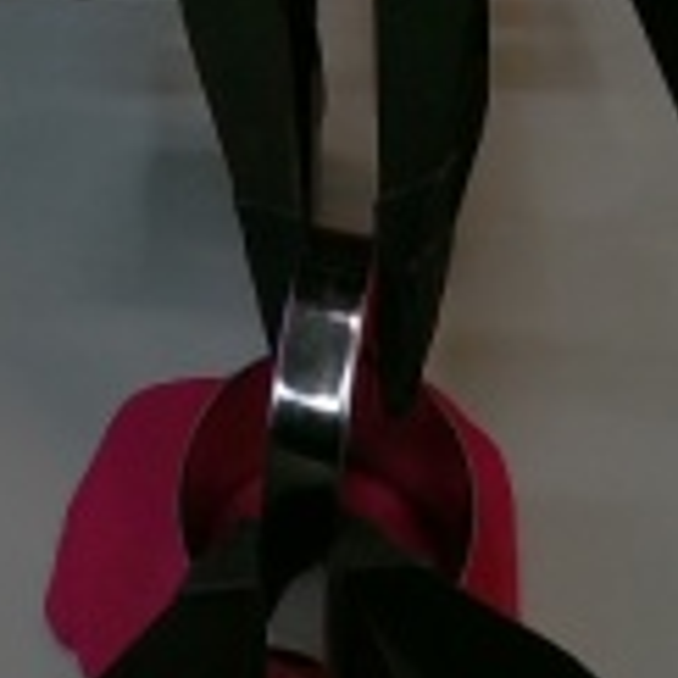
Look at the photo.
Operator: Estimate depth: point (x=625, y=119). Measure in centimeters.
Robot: Roughly 26.6 centimeters.
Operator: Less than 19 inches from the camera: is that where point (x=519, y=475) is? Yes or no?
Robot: Yes.
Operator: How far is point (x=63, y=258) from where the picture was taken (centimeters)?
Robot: Roughly 22.0 centimeters.
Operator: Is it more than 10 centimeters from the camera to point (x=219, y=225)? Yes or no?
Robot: Yes.
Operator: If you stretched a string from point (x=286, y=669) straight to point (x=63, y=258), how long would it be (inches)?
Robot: Roughly 4.7 inches.
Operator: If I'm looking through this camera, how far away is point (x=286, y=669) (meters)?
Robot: Roughly 0.136 meters.
